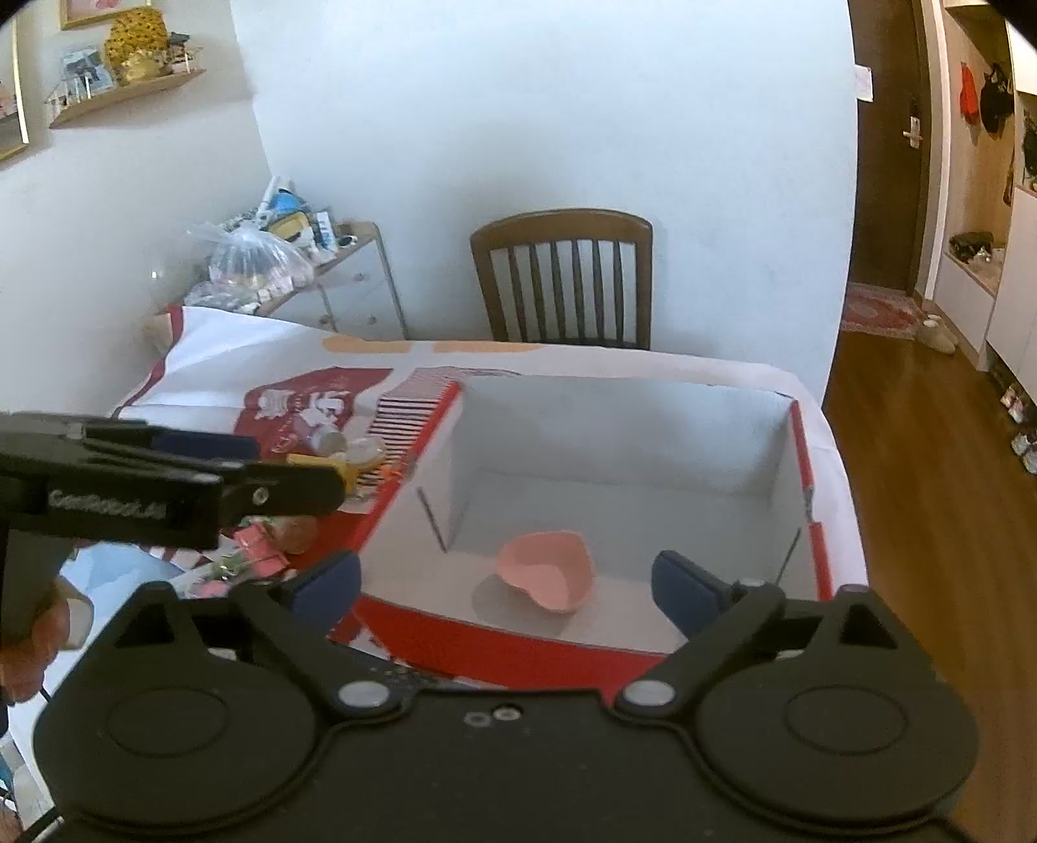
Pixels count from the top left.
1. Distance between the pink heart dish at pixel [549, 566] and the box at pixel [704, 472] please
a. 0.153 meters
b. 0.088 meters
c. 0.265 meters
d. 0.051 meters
a.
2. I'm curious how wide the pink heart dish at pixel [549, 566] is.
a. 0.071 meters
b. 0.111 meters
a.
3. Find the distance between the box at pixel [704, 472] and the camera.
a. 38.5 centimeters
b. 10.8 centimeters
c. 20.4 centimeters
a.
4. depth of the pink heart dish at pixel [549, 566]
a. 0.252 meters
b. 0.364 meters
b.
